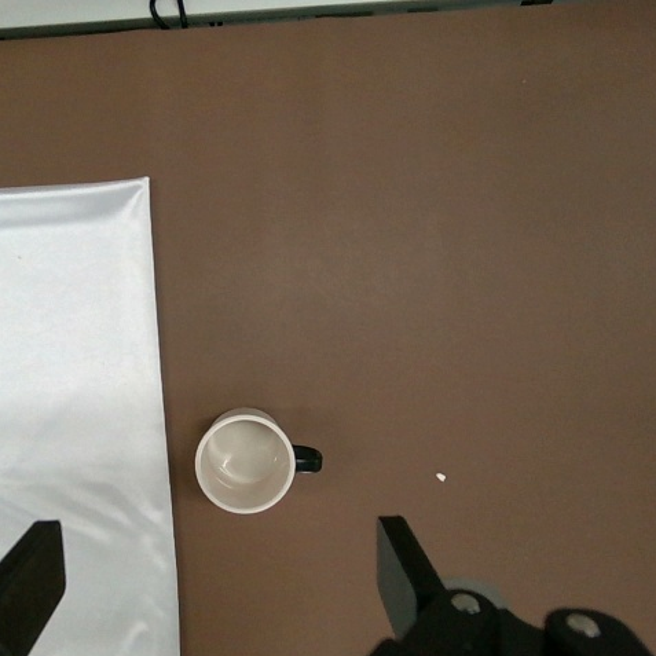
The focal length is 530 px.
> Lateral shift needed to align the end effector with the cup at (248, 461)? In cm, please.
About 0.6 centimetres to the right, I think.
> depth from camera for the cup at (248, 461)
In cm, please.
Approximately 59.2 centimetres.
